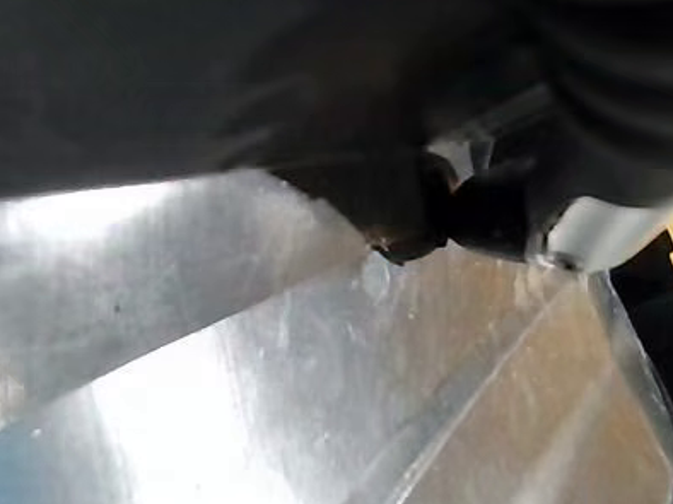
Question: Please tell me the depth of the point at (381, 409) as seen from the camera.
Answer: 9.9 cm

Question: Please tell me the depth of the point at (236, 407) as seen from the camera.
Answer: 7.5 cm

Question: Please tell me the depth of the point at (354, 393) as seen from the camera.
Answer: 9.4 cm

Question: Please tell me the depth of the point at (110, 363) as seen from the camera.
Answer: 6.3 cm

Question: Please tell me the depth of the point at (251, 221) as seen from the camera.
Answer: 8.4 cm

